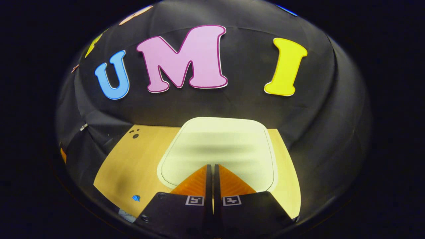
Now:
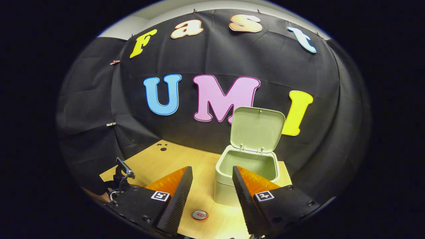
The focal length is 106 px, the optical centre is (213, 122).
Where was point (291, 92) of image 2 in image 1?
[274, 39]
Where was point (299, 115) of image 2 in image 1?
[292, 69]
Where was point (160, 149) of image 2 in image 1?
[133, 137]
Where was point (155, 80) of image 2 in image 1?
[103, 65]
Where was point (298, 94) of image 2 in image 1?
[286, 43]
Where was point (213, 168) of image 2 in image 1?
hidden
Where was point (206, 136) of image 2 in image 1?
[172, 110]
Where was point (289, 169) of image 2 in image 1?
[285, 139]
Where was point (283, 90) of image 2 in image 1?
[263, 37]
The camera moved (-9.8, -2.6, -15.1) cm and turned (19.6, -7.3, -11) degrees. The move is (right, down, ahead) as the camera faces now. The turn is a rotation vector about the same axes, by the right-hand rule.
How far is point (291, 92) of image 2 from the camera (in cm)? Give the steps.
Match in image 1: (274, 39)
Lens distortion: too large to triangulate
Depth by eye ≈ 40.3 cm
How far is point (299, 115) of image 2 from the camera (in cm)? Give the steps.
Match in image 1: (292, 69)
Lens distortion: too large to triangulate
Depth by eye ≈ 43.1 cm
